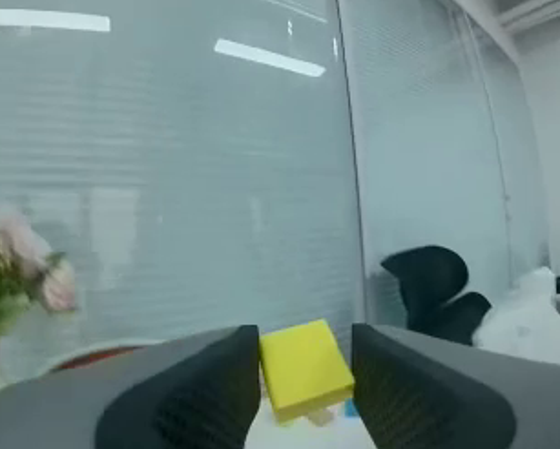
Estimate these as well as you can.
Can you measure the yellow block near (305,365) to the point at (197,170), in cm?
Somewhere around 45.9 centimetres.
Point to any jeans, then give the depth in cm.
The camera can't see the jeans from here.
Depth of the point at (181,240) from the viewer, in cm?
It's 49.5 centimetres away.
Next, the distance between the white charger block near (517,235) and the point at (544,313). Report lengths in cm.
This image doesn't seem to have a white charger block in it.
